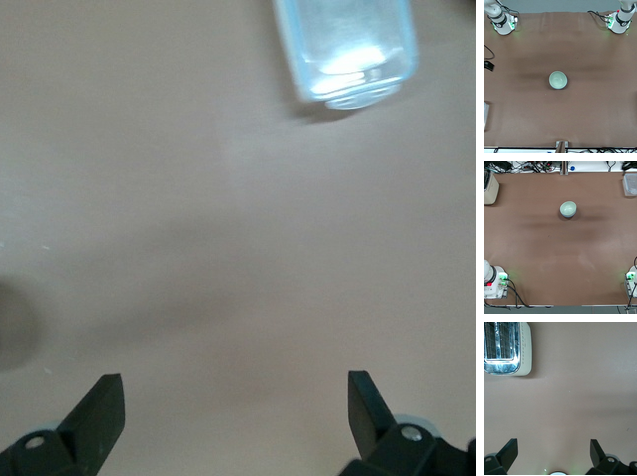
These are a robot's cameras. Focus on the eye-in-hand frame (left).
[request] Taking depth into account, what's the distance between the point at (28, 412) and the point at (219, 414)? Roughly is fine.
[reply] 0.27 m
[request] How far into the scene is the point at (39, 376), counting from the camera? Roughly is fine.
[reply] 0.55 m
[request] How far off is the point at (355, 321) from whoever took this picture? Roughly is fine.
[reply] 0.54 m
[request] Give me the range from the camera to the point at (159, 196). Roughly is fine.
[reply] 0.51 m
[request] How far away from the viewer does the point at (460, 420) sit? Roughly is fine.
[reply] 0.56 m
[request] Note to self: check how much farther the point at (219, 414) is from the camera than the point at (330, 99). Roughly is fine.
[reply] 0.13 m
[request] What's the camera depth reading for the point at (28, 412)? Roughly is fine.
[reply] 0.56 m
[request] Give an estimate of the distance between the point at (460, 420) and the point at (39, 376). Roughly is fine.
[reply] 0.63 m
